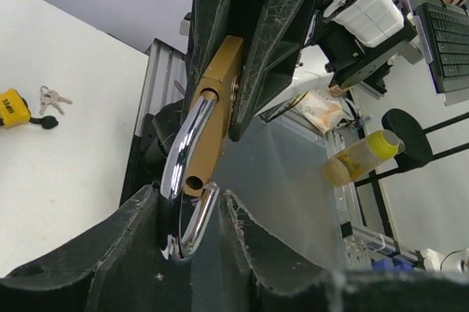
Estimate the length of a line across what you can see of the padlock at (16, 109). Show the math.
Actual span: about 4.7 cm
Edge pixels: (16, 92), (16, 125)
Span in pixels = 125 - 92 = 33 px
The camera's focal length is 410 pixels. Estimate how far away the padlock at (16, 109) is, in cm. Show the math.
Distance from the camera = focal length * actual span / span in pixels = 410 * 4.7 / 33 = 58.4 cm
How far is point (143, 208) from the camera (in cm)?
11.9
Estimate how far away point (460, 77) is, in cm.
69.6
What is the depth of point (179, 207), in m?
0.137
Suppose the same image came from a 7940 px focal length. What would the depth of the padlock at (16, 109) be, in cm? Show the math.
Distance from the camera = focal length * actual span / span in pixels = 7940 * 4.7 / 33 = 1130.8 cm
